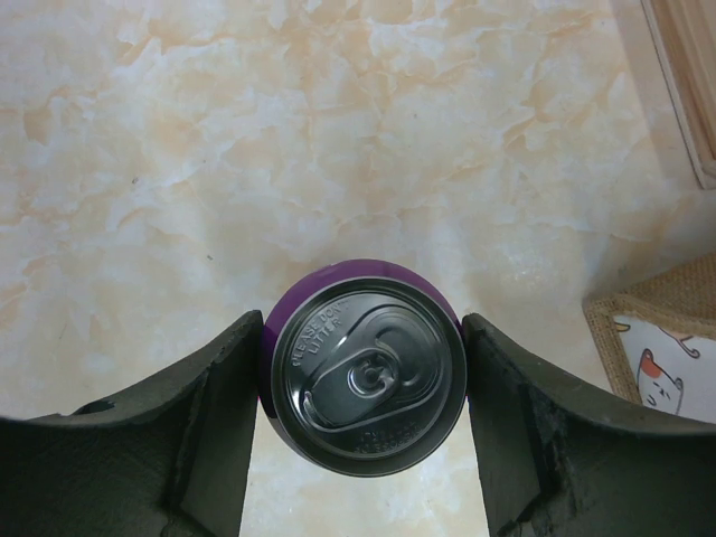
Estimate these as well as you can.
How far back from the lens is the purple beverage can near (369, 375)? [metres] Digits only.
0.119

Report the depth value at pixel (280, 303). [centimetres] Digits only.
12.7

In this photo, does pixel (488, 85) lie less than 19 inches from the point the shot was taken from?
yes

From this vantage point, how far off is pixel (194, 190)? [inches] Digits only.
9.4

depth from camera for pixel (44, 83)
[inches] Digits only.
9.2

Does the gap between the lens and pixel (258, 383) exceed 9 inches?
no

